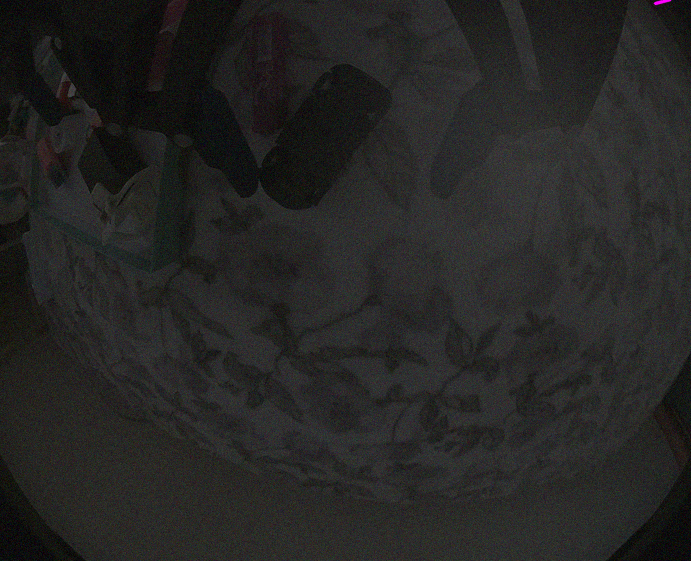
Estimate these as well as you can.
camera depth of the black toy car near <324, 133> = 0.107m
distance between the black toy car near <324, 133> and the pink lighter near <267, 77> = 0.054m
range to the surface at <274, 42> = 0.106m
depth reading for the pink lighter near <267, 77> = 0.113m
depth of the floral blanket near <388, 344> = 0.165m
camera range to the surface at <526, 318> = 0.152m
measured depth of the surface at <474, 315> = 0.155m
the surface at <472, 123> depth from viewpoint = 0.066m
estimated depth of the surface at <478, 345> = 0.161m
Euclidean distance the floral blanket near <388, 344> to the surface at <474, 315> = 0.059m
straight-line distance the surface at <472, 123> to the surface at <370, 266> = 0.099m
